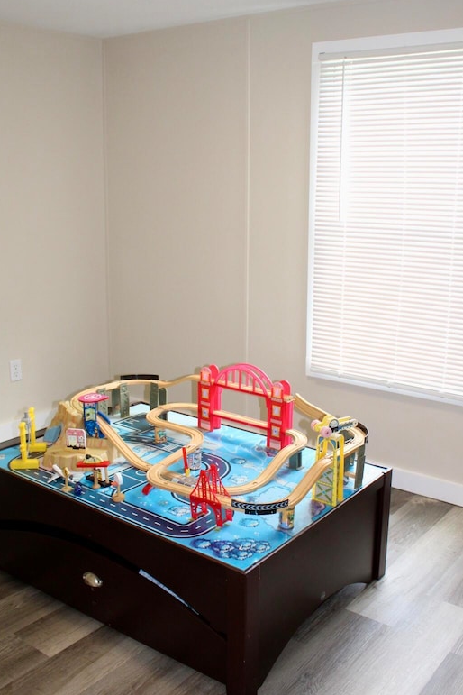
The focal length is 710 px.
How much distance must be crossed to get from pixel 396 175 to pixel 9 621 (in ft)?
7.01

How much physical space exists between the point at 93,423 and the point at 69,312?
5.51 ft

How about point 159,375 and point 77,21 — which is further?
point 159,375

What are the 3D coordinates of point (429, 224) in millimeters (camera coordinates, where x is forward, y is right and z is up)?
(2795, 792, 491)

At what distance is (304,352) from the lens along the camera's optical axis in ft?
10.8

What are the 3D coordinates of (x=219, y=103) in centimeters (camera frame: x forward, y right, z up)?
(335, -6, 117)

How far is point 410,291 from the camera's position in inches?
114

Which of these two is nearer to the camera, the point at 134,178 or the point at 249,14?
the point at 249,14

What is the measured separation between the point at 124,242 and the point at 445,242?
183 cm

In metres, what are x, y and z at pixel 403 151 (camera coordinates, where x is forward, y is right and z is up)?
(2.81, 0.69, 0.79)

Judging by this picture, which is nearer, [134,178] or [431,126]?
[431,126]

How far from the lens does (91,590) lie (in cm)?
212

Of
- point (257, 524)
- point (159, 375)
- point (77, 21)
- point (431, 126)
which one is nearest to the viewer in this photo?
point (257, 524)

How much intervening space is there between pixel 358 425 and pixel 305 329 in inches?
41.1

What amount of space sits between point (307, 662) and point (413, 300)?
4.92 ft

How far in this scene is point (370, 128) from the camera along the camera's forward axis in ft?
9.46

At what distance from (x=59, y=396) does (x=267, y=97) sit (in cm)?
192

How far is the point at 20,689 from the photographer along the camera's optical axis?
6.18 feet

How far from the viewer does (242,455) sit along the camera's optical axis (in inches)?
92.5

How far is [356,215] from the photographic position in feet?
9.82

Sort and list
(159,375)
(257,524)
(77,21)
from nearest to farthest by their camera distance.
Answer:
(257,524)
(77,21)
(159,375)

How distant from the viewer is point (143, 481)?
2198 mm

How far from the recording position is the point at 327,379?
10.6 feet
